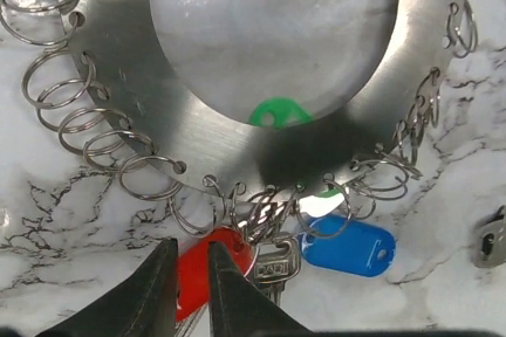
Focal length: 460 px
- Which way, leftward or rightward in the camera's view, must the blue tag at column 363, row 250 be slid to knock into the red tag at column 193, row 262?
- Leftward.
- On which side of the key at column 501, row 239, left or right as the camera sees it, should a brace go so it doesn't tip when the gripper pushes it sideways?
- Right.
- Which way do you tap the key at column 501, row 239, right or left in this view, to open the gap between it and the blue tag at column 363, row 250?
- Right.
